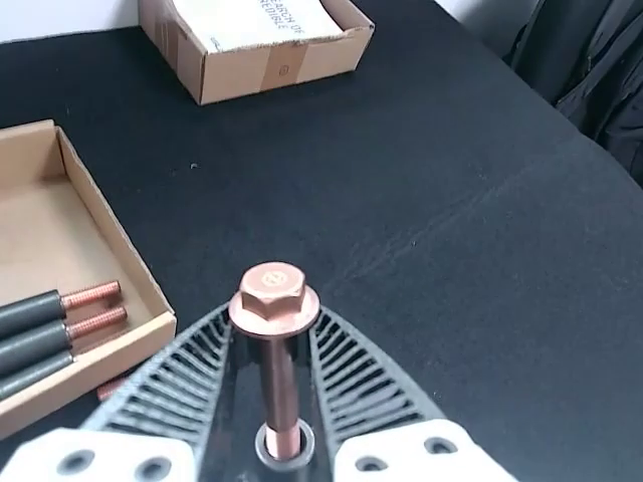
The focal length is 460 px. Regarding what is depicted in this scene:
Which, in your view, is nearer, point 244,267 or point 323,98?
point 244,267

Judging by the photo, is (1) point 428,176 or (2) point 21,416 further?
(1) point 428,176

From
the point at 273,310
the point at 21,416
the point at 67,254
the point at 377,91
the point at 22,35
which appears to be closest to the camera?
the point at 273,310

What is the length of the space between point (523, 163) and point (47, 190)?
41.6cm

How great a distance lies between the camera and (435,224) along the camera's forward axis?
37.6 centimetres

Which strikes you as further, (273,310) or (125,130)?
(125,130)

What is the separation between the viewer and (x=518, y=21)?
767 millimetres

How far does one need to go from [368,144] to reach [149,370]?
1.137 feet

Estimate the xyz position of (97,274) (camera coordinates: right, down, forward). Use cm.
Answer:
(-12.7, 2.4, 27.1)

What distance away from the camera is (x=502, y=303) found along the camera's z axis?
1.147ft

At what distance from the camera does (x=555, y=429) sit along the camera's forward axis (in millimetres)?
303

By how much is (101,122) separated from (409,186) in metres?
0.249

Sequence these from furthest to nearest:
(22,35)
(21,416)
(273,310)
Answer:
(22,35) → (21,416) → (273,310)

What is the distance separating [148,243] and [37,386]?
11.2 centimetres

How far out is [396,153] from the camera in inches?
16.21

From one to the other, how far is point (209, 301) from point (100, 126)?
0.161 meters

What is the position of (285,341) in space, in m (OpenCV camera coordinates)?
(-0.006, 0.026, 0.109)

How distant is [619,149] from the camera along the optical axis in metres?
0.861

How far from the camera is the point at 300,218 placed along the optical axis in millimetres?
342

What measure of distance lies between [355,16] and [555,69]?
48.0 centimetres

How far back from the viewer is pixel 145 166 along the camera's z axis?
12.93 inches

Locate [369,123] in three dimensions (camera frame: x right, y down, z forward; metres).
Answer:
(0.053, -0.104, 0.426)

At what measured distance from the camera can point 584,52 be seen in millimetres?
742
